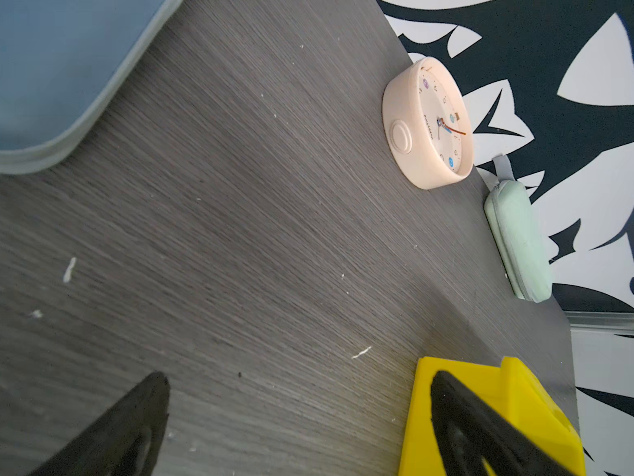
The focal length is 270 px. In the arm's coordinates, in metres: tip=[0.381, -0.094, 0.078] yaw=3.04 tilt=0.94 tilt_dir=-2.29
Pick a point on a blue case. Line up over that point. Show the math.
Blue case: at (3, 76)
Where the gripper would land: (216, 370)
Gap right in the image ≈ -0.088 m
Gap up in the image ≈ 0.088 m
Image right, in the arm's axes = (cos(yaw), sin(yaw)) = (cos(3.04), sin(3.04)) = (-0.995, 0.101)
Image up, in the arm's axes = (-sin(yaw), cos(yaw)) = (-0.101, -0.995)
Move = gap right × image right + gap up × image up = -0.088 × (-0.995, 0.101) + 0.088 × (-0.101, -0.995) = (0.079, -0.096) m
Target = tip + move = (0.381, -0.094) + (0.079, -0.096) = (0.460, -0.190) m
Distance to move = √(0.079² + (-0.096)²) = 0.124 m
Already lined up (within 0.02 m)? 0.124 ≥ 0.02, so no
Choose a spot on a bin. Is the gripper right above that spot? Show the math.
Bin: at (521, 380)
Where the gripper would land: (216, 370)
Gap right in the image ≈ 0.198 m
Gap up in the image ≈ -0.019 m
Image right, in the arm's axes = (cos(yaw), sin(yaw)) = (cos(3.04), sin(3.04)) = (-0.995, 0.101)
Image up, in the arm's axes = (-sin(yaw), cos(yaw)) = (-0.101, -0.995)
Move = gap right × image right + gap up × image up = 0.198 × (-0.995, 0.101) + (-0.019) × (-0.101, -0.995) = (-0.195, 0.039) m
Target = tip + move = (0.381, -0.094) + (-0.195, 0.039) = (0.186, -0.055) m
Distance to move = √((-0.195)² + 0.039²) = 0.199 m
Lined up (within 0.02 m)? 0.199 ≥ 0.02, so no
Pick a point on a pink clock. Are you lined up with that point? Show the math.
Pink clock: at (423, 126)
Where the gripper would land: (216, 370)
Gap right in the image ≈ 0.170 m
Gap up in the image ≈ 0.181 m
Image right, in the arm's axes = (cos(yaw), sin(yaw)) = (cos(3.04), sin(3.04)) = (-0.995, 0.101)
Image up, in the arm's axes = (-sin(yaw), cos(yaw)) = (-0.101, -0.995)
Move = gap right × image right + gap up × image up = 0.170 × (-0.995, 0.101) + 0.181 × (-0.101, -0.995) = (-0.187, -0.163) m
Target = tip + move = (0.381, -0.094) + (-0.187, -0.163) = (0.194, -0.257) m
Distance to move = √((-0.187)² + (-0.163)²) = 0.248 m
Lined up (within 0.02 m)? 0.248 ≥ 0.02, so no
